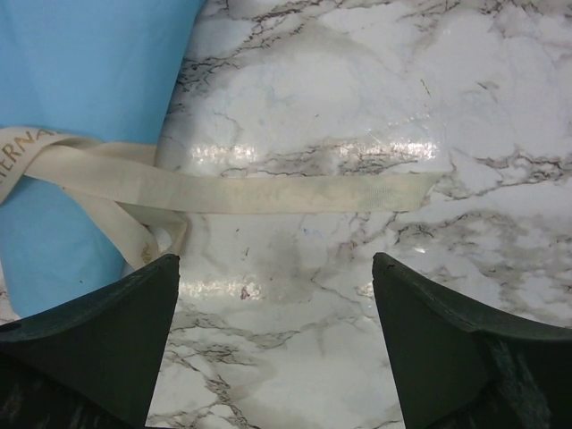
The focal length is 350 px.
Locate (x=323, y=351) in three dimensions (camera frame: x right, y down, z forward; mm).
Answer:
(25, 98, 254)

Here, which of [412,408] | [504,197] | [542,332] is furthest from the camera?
[504,197]

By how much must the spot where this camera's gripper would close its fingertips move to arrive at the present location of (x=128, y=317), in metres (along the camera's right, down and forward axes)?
(-0.041, 0.010, -0.047)

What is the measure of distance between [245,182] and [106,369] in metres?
0.173

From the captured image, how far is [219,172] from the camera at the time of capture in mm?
251

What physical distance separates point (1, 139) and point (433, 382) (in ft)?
0.748

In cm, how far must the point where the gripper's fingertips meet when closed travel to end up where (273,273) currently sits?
10.6

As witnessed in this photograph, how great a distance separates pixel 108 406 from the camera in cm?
9.1

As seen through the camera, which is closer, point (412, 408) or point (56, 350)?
point (56, 350)

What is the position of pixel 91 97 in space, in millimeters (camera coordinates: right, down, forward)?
(-110, -66, 194)

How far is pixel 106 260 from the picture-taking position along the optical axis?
0.228 metres

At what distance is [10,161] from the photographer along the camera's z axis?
186 mm

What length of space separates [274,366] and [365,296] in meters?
0.085

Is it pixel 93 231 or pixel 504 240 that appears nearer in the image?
pixel 93 231

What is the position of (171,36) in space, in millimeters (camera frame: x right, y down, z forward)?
(-68, -105, 202)

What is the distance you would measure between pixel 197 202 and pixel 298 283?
0.094 meters

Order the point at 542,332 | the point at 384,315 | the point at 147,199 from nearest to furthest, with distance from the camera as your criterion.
the point at 542,332
the point at 384,315
the point at 147,199

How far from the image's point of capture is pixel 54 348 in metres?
0.070

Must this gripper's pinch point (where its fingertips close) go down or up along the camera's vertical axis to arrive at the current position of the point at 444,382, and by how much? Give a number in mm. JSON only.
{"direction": "down", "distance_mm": 19}

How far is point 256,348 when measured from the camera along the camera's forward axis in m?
0.258

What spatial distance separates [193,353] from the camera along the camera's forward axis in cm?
26.2

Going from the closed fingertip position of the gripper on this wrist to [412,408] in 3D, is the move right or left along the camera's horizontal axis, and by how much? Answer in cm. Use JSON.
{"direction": "right", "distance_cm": 4.3}

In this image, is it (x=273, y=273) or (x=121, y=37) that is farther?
(x=273, y=273)

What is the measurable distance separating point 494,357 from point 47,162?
0.216 meters

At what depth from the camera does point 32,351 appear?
0.211ft

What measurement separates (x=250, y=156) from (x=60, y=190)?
120 mm

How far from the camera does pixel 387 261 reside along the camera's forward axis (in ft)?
0.430
